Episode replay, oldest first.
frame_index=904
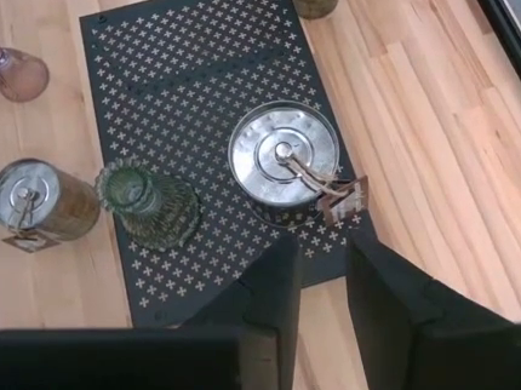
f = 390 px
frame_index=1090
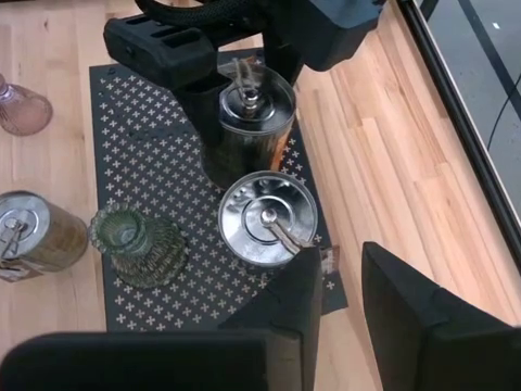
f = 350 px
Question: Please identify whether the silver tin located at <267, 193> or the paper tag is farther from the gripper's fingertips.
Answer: the paper tag

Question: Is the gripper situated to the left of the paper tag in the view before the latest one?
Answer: yes

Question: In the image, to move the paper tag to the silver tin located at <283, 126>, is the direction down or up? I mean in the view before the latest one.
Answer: up

